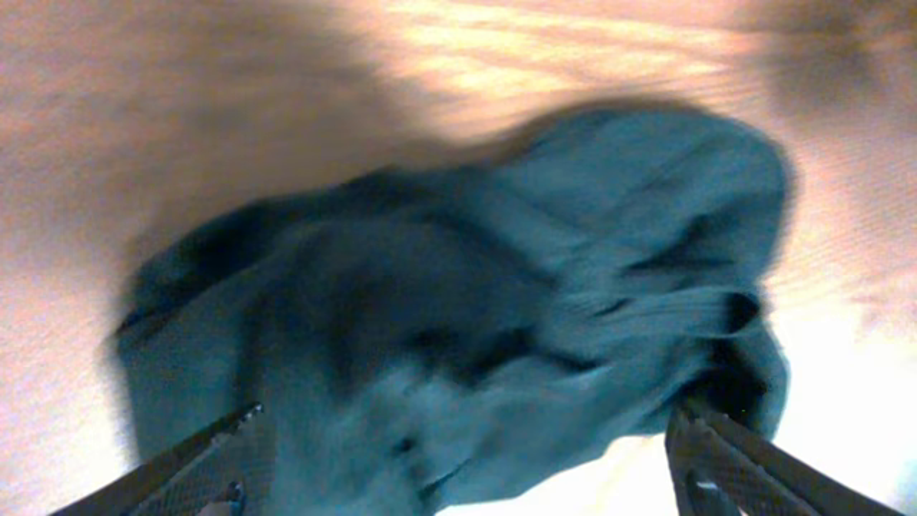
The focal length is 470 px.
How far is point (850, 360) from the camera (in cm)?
32.1
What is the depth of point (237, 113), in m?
0.176
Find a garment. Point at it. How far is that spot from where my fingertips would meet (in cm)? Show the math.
Where the fingertips would meet: at (457, 423), depth ≈ 9.5 cm
Garment: at (466, 317), depth ≈ 20.0 cm
Ahead = object depth − fingertip depth = 20.0 − 9.5 = 10.5 cm
Right of the fingertips ≈ 0.3 cm
Down from the fingertips ≈ -0.9 cm
Straight-line distance = √(ahead² + right² + down²) = √(10.5² + 0.3² + (-0.9)²) = 10.5 cm
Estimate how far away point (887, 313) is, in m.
0.340
